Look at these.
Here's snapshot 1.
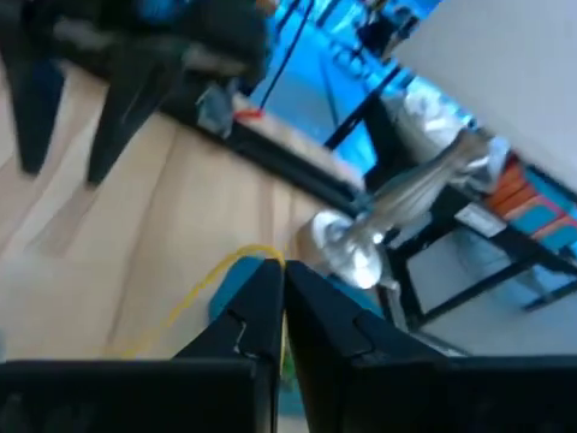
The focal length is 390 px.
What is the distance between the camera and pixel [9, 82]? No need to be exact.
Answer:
about 18 cm
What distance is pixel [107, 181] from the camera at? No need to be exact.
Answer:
about 40 cm
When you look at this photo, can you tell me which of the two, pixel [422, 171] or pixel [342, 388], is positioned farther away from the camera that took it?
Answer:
pixel [422, 171]
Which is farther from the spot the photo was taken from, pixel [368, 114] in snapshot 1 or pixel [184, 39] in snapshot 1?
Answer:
pixel [368, 114] in snapshot 1
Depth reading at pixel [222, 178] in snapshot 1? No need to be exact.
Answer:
about 53 cm
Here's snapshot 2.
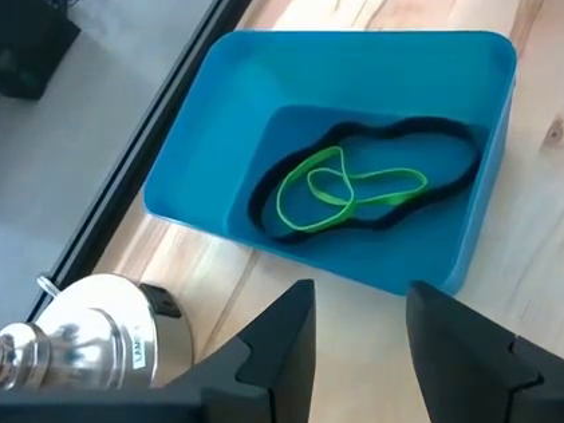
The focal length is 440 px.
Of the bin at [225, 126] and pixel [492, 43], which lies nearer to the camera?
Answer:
pixel [492, 43]
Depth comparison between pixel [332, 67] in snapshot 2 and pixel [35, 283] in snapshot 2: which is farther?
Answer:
pixel [35, 283] in snapshot 2
